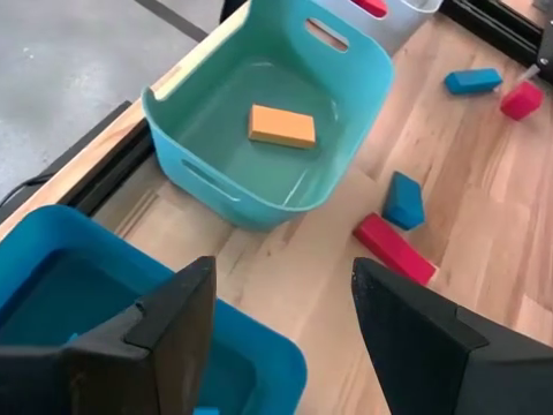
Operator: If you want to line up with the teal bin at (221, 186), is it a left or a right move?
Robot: Left
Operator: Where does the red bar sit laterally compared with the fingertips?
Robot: 108 mm right
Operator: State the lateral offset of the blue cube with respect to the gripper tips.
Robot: 125 mm right
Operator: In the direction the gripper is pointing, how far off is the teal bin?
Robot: 145 mm
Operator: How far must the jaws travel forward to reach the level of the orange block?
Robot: 254 mm
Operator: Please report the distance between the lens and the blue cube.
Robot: 344 mm
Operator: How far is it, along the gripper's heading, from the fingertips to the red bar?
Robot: 200 mm
